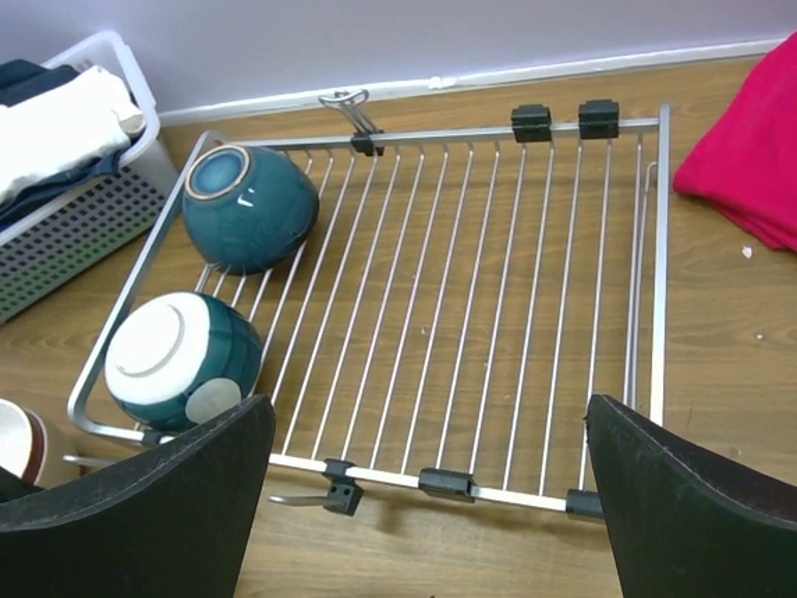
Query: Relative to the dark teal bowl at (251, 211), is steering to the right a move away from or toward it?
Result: away from
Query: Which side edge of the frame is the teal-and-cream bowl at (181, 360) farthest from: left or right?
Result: right
